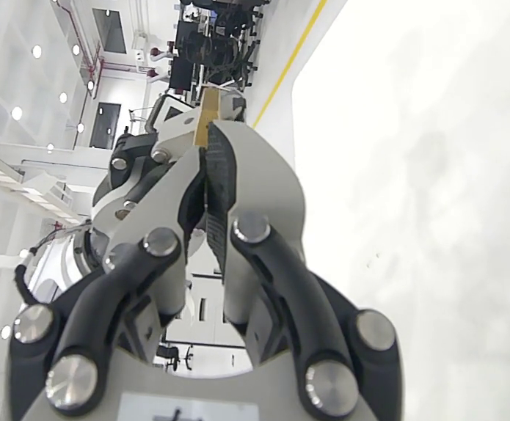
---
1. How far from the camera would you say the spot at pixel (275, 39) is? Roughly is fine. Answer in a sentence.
Its depth is about 3.64 m.
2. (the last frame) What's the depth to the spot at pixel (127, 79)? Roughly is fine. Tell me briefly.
6.50 m from the camera.
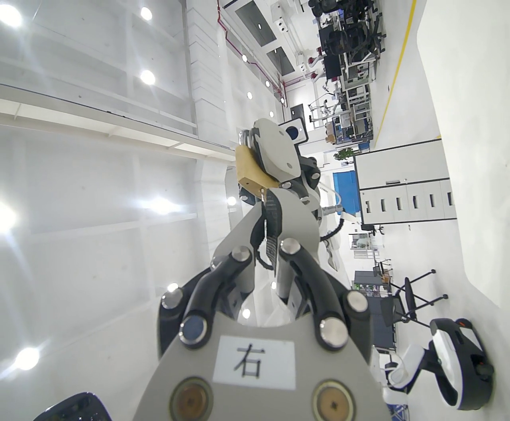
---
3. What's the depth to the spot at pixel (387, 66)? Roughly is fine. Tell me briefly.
Maybe 3.48 m.
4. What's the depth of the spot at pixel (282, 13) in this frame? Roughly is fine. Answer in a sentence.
Its depth is about 5.37 m.
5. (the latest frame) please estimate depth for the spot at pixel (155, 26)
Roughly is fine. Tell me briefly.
3.73 m, roughly.
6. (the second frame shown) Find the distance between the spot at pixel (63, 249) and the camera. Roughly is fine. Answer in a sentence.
It's about 2.64 m away.
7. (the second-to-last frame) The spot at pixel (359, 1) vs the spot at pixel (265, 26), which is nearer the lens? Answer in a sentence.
Pretty sure it's the spot at pixel (359, 1).
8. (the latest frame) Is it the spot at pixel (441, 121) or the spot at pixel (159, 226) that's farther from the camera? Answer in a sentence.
The spot at pixel (159, 226) sits farther back.
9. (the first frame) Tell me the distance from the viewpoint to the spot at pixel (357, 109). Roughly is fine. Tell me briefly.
0.45 m.
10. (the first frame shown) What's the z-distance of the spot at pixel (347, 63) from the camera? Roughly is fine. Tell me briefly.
Estimated at 0.47 m.
